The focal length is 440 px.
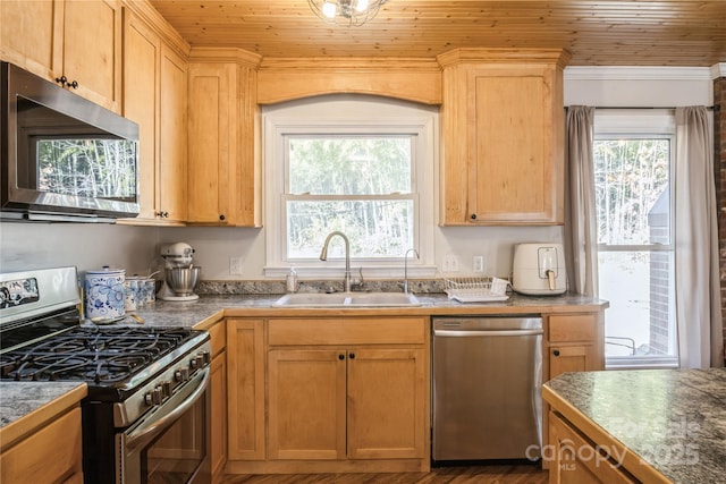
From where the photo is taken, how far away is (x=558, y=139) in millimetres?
2625

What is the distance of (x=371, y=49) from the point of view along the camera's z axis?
2.58m

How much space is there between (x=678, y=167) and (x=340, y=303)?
2387 mm

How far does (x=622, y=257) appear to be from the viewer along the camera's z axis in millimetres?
2984

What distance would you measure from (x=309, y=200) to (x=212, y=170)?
2.09ft

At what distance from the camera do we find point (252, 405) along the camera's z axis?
2.29 meters

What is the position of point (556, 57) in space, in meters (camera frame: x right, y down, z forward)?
(1.16, -1.10, 2.61)

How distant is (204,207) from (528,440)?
7.28ft

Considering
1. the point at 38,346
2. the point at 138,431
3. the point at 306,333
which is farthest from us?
the point at 306,333

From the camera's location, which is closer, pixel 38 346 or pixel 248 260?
pixel 38 346

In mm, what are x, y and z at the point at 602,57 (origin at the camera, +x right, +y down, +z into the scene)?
(1511, -1164, 2748)

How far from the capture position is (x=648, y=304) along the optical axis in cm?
300

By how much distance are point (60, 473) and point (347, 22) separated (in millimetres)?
2195

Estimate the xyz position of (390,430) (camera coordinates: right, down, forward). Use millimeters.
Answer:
(147, 996, 2309)

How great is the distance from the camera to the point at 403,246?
2939 millimetres

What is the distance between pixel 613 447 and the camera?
2.66 feet

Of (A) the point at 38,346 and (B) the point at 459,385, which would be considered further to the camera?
(B) the point at 459,385

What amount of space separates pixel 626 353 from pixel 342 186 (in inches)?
88.9

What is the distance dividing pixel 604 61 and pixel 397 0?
1574mm

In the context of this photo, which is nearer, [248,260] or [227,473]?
[227,473]

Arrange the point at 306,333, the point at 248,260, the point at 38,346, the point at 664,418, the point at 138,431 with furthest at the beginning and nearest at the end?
the point at 248,260 → the point at 306,333 → the point at 38,346 → the point at 138,431 → the point at 664,418

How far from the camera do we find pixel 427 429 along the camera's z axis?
232cm

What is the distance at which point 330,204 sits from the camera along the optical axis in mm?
2926
